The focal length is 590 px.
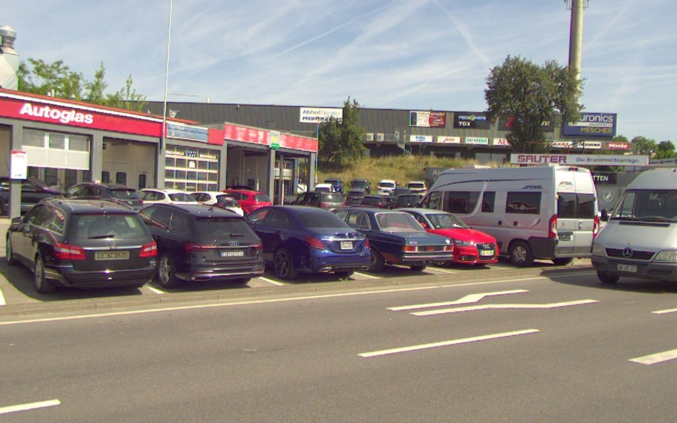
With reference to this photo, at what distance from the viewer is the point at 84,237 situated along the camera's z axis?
874 centimetres

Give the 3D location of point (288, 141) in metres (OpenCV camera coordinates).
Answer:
(-3.24, -4.29, 37.14)

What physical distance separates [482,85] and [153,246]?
204 feet

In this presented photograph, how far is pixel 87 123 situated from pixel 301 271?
15.6 m

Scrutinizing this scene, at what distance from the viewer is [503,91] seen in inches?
2503

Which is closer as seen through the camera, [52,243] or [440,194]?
[52,243]

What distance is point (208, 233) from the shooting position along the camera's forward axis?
9819mm

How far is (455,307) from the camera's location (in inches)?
359

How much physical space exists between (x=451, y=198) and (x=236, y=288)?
1085cm

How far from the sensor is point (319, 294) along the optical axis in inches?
388

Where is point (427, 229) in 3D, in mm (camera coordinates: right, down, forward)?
(2032, 407, 14141)

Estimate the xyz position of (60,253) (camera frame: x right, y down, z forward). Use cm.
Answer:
(-431, 63, 862)

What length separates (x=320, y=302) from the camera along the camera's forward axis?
30.3 feet

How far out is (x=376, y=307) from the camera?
8972 mm

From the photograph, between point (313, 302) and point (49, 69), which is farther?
point (49, 69)

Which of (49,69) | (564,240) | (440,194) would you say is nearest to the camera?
(564,240)

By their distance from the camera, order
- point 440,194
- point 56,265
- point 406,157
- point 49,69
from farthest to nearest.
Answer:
point 406,157 → point 49,69 → point 440,194 → point 56,265

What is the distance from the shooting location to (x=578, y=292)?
36.9 ft

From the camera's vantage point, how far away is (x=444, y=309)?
354 inches

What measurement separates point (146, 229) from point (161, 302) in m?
1.37

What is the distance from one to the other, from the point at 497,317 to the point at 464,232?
717cm

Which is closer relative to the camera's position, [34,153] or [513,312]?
[513,312]

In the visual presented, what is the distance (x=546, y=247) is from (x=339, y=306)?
9266mm
